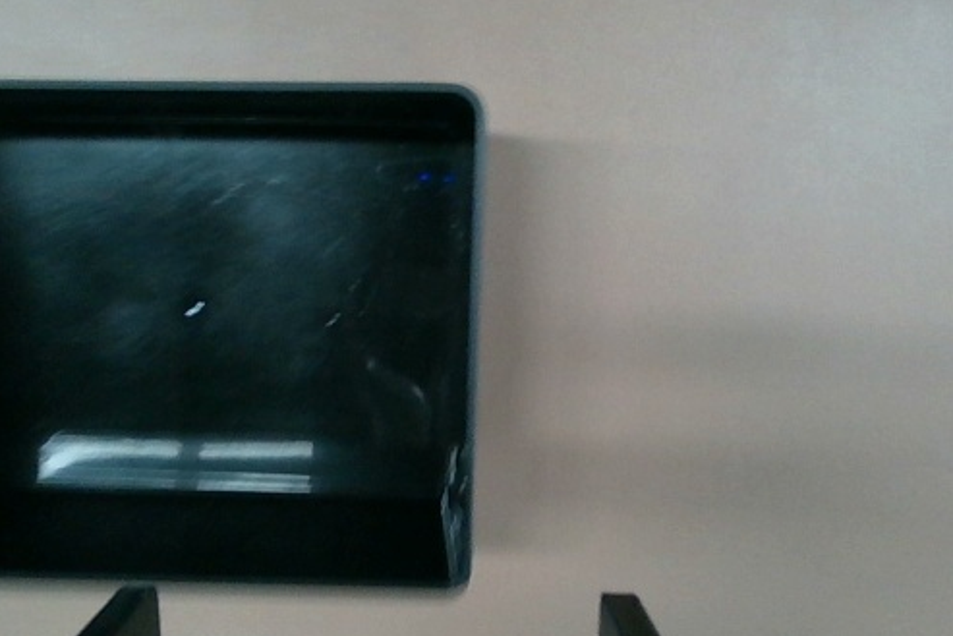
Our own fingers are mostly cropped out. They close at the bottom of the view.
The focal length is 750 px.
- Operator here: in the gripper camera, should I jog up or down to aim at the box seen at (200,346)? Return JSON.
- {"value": "up"}
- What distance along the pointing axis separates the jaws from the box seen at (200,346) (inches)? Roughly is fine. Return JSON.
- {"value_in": 11}
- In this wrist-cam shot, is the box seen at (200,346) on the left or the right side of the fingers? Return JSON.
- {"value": "left"}
